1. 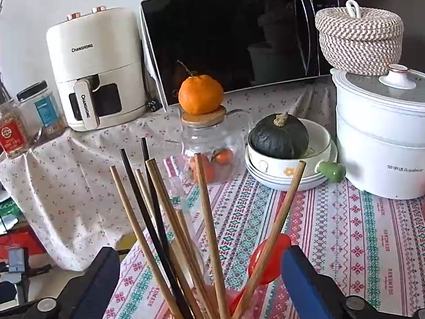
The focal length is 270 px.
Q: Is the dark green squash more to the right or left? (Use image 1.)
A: right
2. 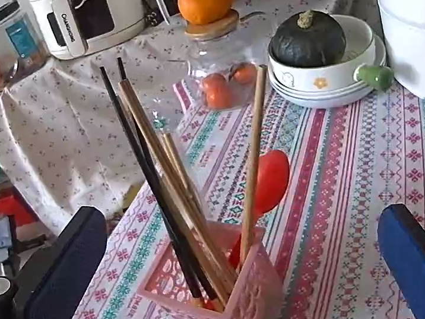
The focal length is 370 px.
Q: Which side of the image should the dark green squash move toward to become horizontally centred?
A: left
